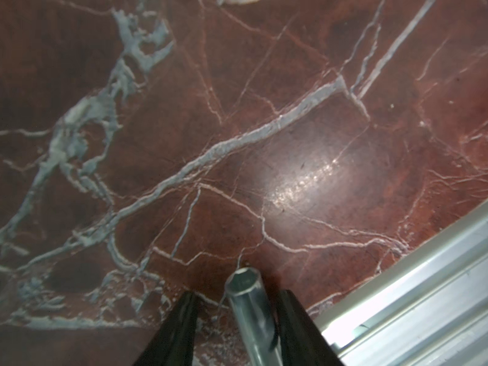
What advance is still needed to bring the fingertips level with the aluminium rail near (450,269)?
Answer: 0.015m
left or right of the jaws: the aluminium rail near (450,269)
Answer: right
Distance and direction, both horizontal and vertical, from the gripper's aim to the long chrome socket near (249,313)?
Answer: right: 0.006m and down: 0.001m
